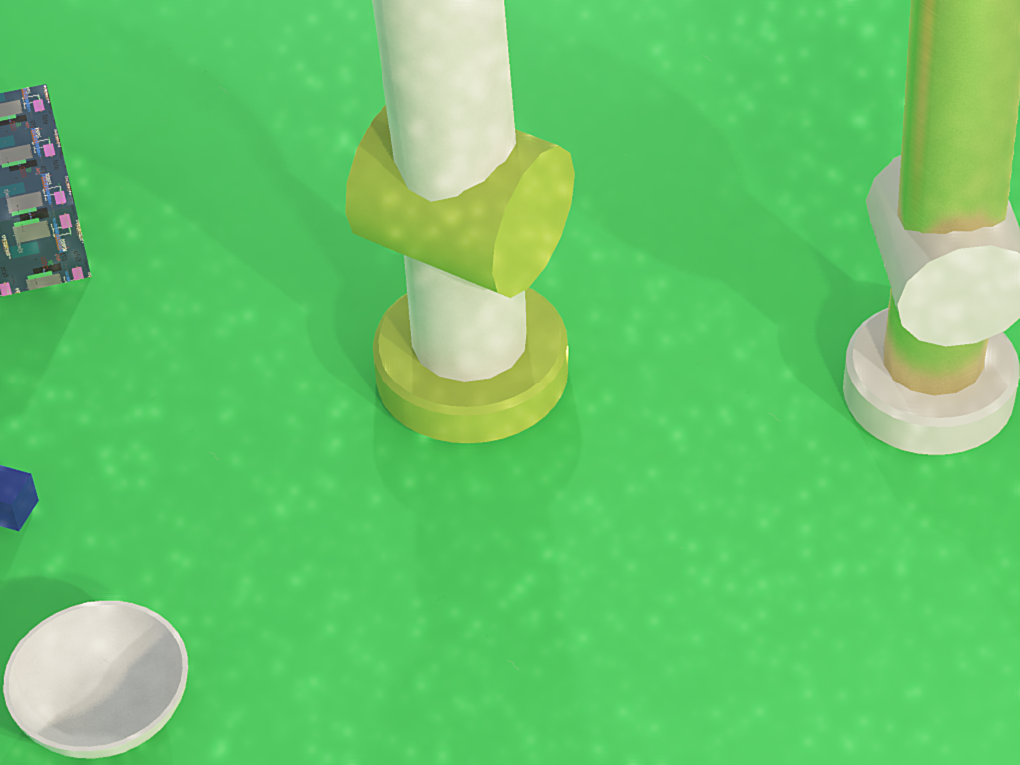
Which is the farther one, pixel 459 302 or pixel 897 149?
pixel 897 149

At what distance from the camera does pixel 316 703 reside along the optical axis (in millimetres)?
1425

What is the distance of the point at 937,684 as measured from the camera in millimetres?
1420

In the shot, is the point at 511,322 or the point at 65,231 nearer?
the point at 511,322

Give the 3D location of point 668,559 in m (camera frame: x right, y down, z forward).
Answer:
(0.099, 0.111, 1.491)

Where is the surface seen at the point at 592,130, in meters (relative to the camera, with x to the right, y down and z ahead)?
(0.061, -0.186, 1.765)

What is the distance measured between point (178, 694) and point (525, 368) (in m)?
0.33

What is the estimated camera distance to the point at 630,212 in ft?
5.59

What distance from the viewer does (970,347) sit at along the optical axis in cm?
150.3

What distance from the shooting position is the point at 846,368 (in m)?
1.56

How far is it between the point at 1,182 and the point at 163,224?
0.12 metres

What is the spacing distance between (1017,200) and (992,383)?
0.22 m

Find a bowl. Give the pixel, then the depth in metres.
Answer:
(97, 678), 1.437 metres

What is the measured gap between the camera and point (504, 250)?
4.713ft

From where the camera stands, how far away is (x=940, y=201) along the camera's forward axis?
1.41 metres

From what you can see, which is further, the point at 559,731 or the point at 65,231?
the point at 65,231

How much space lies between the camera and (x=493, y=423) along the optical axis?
1.54m

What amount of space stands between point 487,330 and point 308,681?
253 mm
